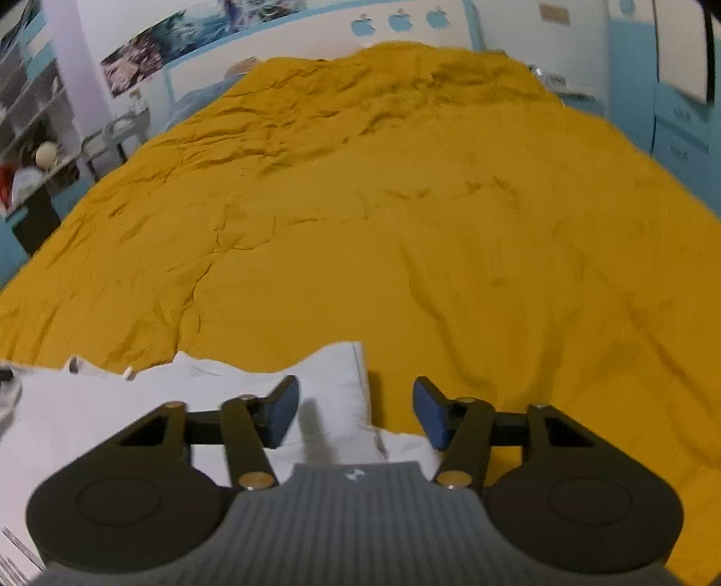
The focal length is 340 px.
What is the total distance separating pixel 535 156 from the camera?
373 millimetres

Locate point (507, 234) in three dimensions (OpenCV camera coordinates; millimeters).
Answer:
(120, -55, 247)

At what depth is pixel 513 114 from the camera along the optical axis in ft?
1.870

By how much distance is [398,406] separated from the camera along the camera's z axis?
0.159 m

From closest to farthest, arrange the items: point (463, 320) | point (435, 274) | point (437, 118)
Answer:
1. point (463, 320)
2. point (435, 274)
3. point (437, 118)

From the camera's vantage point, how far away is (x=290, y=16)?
1.121 metres

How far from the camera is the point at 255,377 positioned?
178mm

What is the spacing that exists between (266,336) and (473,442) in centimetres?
18.1

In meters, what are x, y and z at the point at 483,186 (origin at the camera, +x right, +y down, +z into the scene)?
(0.132, -0.122, 0.322)

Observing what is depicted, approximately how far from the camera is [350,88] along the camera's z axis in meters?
0.888

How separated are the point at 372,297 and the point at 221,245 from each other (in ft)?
0.698

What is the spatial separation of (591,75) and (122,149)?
254.8 cm

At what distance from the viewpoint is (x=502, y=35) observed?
1119 mm

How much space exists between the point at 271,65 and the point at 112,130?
3.032 ft

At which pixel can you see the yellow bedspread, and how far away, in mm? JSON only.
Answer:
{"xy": [406, 226], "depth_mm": 287}

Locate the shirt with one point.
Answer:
(329, 384)

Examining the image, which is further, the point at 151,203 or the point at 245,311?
the point at 151,203

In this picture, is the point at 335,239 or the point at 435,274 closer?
the point at 435,274

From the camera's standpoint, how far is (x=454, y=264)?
0.229 m
